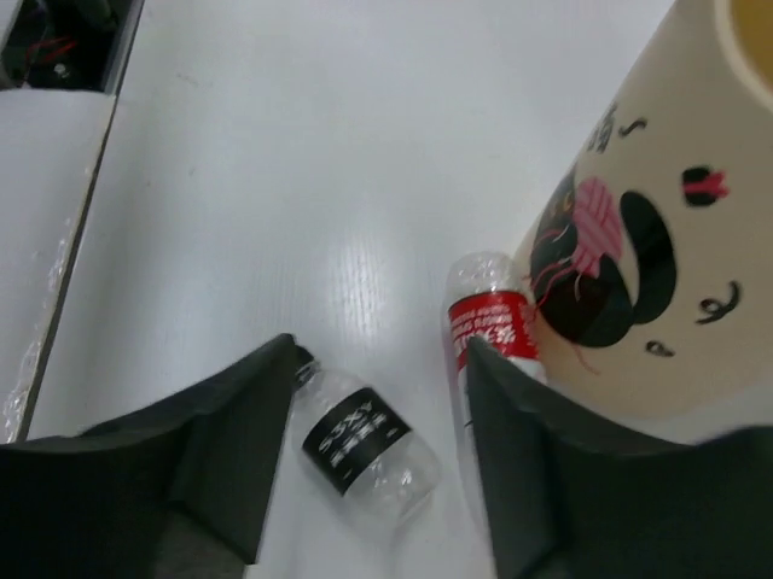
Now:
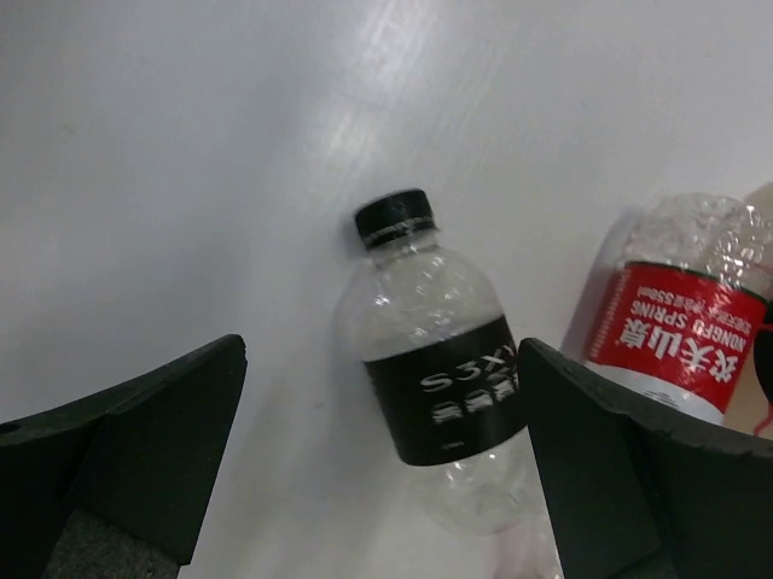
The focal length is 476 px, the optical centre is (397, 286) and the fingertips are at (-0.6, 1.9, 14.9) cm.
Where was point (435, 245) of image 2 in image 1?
[319, 370]
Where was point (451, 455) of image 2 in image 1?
[348, 481]
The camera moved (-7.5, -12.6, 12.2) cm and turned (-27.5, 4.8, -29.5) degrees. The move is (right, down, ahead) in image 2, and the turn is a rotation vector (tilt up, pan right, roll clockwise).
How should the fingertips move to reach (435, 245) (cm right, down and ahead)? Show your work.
Match in image 1: (319, 370)
Lens distortion: small
Corrected for the turn = (319, 370) rotated by (27.5, -4.8, 29.5) degrees = (301, 80)
Shift in y = 80 - 245 = -165 px
Pixels from centre = 80 - 286 = -206 px
Depth = (focal length * move down - pixels from centre * move ahead) / shift = (476 * (-12.6) - (-206) * 12.2) / (-165) = (-5997.6 - (-2513.2)) / (-165) = -3484.4 / (-165) = 21.1 cm
Right of the camera = (x - centre x) * depth / focal length = (435 - 397) * 21.1 / 476 = 1.7 cm
Down from the camera = (y - centre y) * depth / focal length = (245 - 286) * 21.1 / 476 = -1.8 cm
From the fingertips = (right, down, depth) - fingertips = (1.7, -1.8, 21.1) - (-0.6, 1.9, 14.9) = (2.3, -3.7, 6.2) cm
Between the fingers? no
